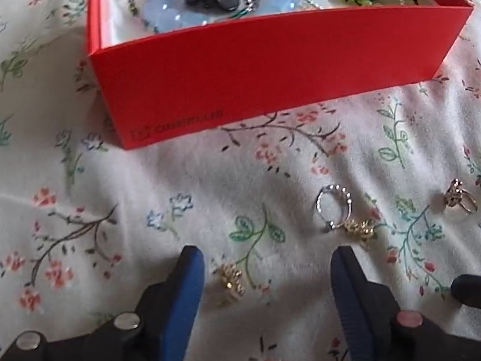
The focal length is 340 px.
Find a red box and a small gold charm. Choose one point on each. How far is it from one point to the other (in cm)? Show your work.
Red box: pixel (170, 85), depth: about 12.0 cm
Small gold charm: pixel (228, 272), depth: about 12.6 cm
Difference across the image: about 7.3 cm
Depth difference = 12.6 - 12.0 = 0.6 cm
Straight-line distance = sqrt(difference across the image^2 + depth difference^2) = sqrt(7.3^2 + 0.6^2) = 7.3 cm
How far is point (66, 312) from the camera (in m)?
0.105
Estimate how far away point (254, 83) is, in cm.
13.6
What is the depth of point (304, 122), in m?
0.156
